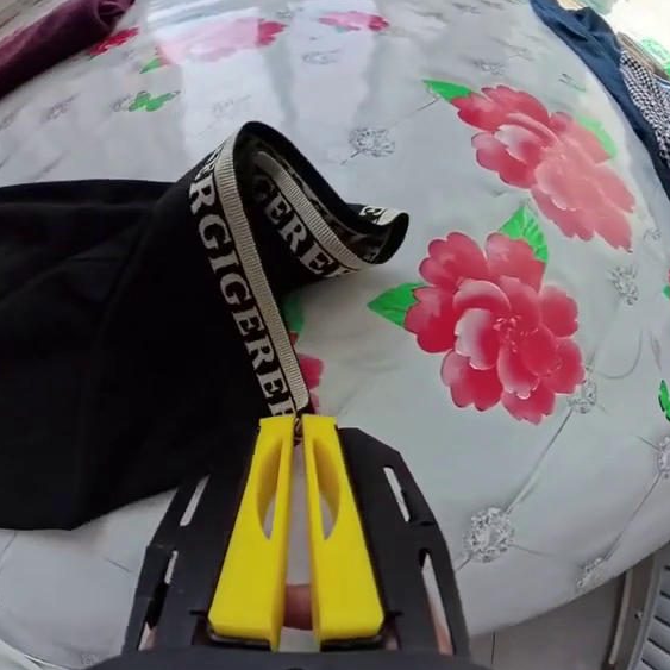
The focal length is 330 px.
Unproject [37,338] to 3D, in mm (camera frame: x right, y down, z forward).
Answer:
(-218, -13, 188)

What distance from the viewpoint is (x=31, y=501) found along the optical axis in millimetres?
152

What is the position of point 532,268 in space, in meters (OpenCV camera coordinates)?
(0.153, -0.058, 0.242)

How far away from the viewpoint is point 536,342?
0.224 meters

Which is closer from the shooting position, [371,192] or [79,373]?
[79,373]

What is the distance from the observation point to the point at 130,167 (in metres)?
0.247

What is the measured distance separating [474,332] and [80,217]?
30.9 centimetres

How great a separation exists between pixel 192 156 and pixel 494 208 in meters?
0.244

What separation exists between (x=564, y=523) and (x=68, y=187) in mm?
480

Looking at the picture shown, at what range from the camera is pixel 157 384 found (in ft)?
0.615

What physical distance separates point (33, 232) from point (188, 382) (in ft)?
0.700

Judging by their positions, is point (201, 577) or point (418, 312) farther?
point (418, 312)

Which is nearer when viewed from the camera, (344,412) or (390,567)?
(390,567)

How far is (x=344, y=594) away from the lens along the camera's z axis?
5.3 centimetres

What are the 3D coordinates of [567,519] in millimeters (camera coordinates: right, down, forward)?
(173, 115, 185)

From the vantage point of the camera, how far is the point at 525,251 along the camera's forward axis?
246 mm

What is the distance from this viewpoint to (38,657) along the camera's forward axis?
10.7 cm

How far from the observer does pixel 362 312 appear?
0.217m

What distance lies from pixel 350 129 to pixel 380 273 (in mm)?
143

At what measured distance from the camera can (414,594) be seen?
54 mm

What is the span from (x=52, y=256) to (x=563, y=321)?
40.1cm
